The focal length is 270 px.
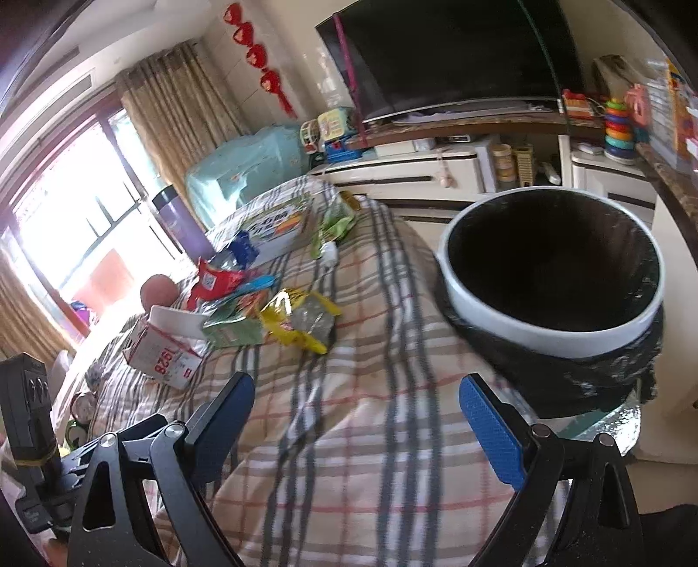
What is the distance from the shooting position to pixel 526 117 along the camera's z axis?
2.250ft

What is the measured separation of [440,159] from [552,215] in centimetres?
96.4

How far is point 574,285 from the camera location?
0.231 metres

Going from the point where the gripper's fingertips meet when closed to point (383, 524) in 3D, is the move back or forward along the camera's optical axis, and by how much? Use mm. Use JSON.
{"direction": "back", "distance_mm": 26}

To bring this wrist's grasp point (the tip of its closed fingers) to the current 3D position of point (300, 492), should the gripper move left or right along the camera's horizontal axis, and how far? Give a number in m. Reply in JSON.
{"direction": "left", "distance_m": 0.035}

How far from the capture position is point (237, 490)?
141mm

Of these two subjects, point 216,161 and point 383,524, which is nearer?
point 383,524

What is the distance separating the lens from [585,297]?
0.714ft

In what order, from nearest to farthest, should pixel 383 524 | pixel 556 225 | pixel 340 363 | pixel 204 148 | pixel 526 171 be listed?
pixel 383 524 → pixel 340 363 → pixel 556 225 → pixel 526 171 → pixel 204 148

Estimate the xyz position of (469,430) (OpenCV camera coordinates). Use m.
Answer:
(0.062, 0.071, 0.123)

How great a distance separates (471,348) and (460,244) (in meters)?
0.104

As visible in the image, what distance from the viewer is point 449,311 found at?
0.188m

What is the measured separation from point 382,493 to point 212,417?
99 mm

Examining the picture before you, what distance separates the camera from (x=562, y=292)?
243 millimetres

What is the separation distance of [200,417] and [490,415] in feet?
0.331

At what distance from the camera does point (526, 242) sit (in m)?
0.251

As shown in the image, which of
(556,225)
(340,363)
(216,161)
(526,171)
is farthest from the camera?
(216,161)

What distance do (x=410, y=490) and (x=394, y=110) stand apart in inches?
60.25

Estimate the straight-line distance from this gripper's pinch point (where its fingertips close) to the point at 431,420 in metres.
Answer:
0.053

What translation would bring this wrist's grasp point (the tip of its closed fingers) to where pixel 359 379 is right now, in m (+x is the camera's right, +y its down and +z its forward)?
(0.002, 0.019, 0.052)

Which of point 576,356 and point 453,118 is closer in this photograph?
point 576,356

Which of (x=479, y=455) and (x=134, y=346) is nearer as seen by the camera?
(x=479, y=455)

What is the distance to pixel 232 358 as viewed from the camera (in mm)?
246

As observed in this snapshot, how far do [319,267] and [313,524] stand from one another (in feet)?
0.859

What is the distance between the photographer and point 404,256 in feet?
0.839

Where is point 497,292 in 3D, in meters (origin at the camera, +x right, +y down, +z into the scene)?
(0.162, -0.008, 0.273)

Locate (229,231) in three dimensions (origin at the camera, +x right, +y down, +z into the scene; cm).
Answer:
(-31.2, -16.8, 60.5)
